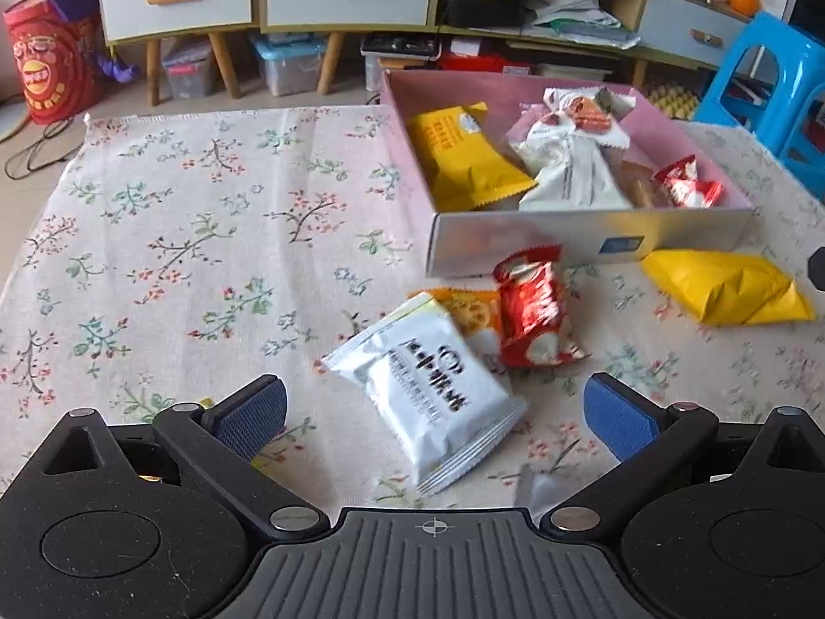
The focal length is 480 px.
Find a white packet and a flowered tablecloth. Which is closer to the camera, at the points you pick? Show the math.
White packet: pixel (428, 391), depth ≈ 20.3 cm
Flowered tablecloth: pixel (179, 231), depth ≈ 28.4 cm
Compare the depths: 20.3 < 28.4
Closer: white packet
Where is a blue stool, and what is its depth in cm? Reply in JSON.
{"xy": [782, 96], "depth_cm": 86.5}
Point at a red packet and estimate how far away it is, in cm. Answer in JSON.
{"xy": [532, 311], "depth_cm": 24.5}
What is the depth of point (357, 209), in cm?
32.0
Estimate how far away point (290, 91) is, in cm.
109.7
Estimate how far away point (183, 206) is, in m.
0.30
